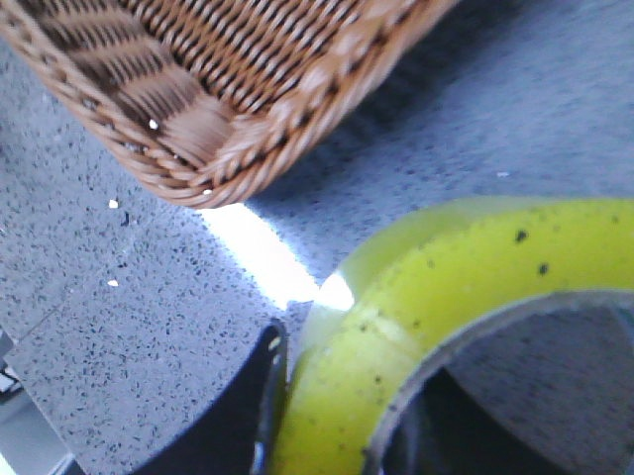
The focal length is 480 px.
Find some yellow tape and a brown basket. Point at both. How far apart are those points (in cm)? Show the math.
Yellow tape: at (463, 262), depth ≈ 6.7 cm
Brown basket: at (205, 94), depth ≈ 22.2 cm
Offset across the image ≈ 9.8 cm
Depth offset = 22.2 - 6.7 = 15.5 cm
Distance = √(offset across the image² + depth offset²) = √(9.8² + 15.5²) = 18.3 cm
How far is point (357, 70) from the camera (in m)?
0.165
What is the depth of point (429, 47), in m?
0.227
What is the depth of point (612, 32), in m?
0.217
